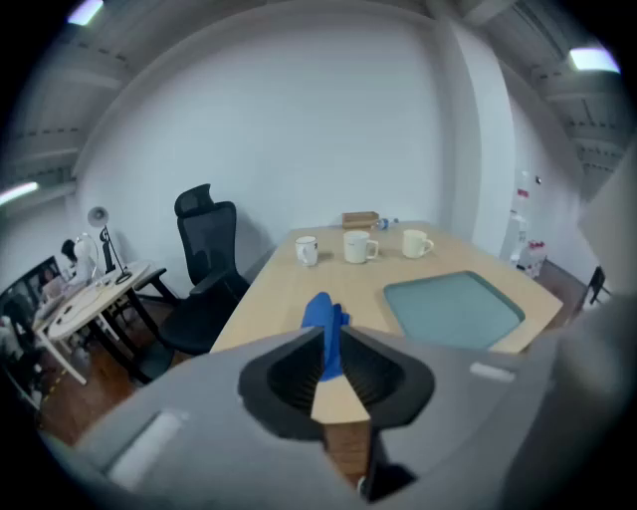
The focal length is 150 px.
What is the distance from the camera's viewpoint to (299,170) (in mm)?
860

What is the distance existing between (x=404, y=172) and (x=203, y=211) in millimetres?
1291

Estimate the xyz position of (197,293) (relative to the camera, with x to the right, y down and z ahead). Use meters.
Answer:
(-0.453, 0.146, 0.440)

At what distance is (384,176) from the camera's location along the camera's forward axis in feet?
2.836

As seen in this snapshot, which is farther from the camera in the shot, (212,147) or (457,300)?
(212,147)

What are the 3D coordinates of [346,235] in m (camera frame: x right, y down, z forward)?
(0.084, -0.060, 0.506)

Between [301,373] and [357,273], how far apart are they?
409 mm

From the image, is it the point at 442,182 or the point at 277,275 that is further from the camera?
the point at 442,182

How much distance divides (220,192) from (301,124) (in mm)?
710

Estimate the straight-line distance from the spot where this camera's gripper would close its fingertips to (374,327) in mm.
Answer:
217

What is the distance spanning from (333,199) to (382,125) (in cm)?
58.7

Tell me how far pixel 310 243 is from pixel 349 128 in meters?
0.804

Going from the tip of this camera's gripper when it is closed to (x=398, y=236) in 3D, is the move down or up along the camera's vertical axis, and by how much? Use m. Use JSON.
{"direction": "up", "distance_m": 0.138}

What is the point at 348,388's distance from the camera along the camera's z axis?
0.587 feet

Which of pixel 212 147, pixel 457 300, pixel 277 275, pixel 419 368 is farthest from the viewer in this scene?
pixel 212 147

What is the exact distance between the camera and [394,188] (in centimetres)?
89.3

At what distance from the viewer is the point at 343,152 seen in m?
0.813

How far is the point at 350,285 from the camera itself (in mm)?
409

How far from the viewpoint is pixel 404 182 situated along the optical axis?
0.875m

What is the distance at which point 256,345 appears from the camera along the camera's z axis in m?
0.073

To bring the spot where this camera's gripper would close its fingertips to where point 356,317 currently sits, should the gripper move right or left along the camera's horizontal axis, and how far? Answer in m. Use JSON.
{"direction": "right", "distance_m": 0.067}

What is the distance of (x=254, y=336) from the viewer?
10.69 inches

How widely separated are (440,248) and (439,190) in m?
0.634

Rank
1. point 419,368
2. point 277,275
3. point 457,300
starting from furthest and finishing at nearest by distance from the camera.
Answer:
point 277,275 → point 457,300 → point 419,368

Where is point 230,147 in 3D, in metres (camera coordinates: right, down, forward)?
(-0.615, -0.703, 0.783)

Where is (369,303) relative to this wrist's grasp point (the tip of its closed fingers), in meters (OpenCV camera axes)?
(0.106, 0.068, 0.231)
